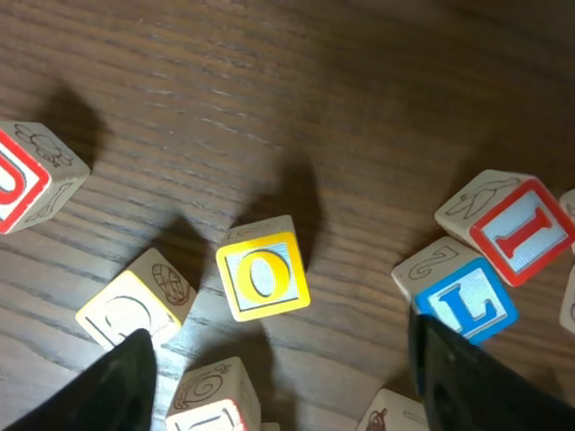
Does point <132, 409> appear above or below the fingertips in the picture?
below

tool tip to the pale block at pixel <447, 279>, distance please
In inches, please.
3.1 in

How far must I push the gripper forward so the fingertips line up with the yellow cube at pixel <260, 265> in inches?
1.9 in

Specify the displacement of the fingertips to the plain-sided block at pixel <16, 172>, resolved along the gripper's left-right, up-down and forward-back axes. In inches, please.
left 3.6 in, up 1.1 in, forward 2.2 in

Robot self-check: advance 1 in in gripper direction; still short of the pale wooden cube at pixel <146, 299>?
yes

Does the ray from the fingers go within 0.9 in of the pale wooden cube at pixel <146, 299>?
no

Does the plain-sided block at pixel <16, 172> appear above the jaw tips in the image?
yes

